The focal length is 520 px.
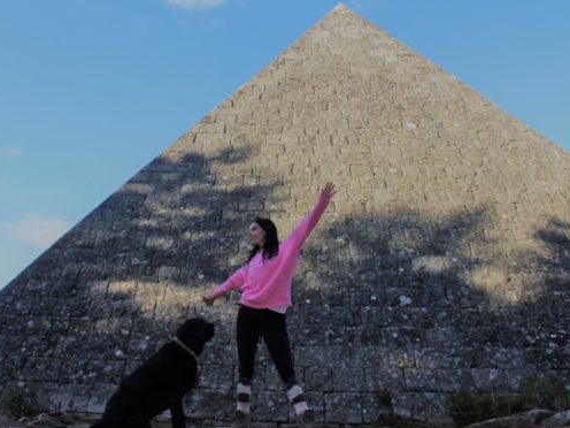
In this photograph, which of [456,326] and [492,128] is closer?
[456,326]

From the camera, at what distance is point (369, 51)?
30.8 feet

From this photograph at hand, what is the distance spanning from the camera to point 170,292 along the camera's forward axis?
5814 mm

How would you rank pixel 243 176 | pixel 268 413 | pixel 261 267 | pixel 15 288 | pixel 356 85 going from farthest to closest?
pixel 356 85 → pixel 243 176 → pixel 15 288 → pixel 268 413 → pixel 261 267

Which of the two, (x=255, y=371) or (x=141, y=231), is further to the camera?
(x=141, y=231)

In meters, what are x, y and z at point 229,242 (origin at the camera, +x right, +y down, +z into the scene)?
(-0.69, 0.35, 6.34)

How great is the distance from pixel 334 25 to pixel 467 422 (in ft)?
24.3

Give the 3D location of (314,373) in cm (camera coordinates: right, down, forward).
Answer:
(29, 160, 523)

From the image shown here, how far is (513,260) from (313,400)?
10.2ft

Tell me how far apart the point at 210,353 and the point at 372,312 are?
1821mm

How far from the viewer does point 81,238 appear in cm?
629

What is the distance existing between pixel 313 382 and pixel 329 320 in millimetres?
748

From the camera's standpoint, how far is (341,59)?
9.18m

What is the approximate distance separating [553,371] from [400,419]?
1731mm

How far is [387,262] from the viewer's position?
6231 mm

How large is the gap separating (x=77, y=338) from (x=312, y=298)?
8.45ft

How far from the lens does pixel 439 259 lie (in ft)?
20.7

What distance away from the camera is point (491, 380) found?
525 centimetres

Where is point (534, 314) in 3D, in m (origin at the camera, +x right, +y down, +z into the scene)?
(2.76, 1.11, 5.89)

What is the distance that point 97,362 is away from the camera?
5213mm

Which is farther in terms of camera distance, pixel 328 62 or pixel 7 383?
pixel 328 62

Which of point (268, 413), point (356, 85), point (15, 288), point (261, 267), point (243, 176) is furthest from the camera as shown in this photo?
point (356, 85)

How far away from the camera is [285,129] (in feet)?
25.7
